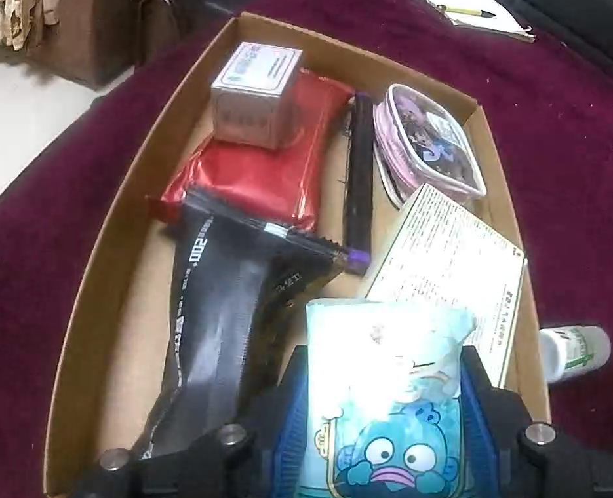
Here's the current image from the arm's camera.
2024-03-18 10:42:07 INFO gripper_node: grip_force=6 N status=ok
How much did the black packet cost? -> Can't tell from the photo
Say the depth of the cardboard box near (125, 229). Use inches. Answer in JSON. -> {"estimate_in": 6.4}
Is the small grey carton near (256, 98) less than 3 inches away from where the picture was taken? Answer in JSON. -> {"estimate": false}
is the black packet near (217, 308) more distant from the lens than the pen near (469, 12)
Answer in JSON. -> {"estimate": false}
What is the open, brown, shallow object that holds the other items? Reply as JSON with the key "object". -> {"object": "cardboard box"}
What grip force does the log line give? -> The log line gives a grip force of 6 N.
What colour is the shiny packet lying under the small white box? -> Red
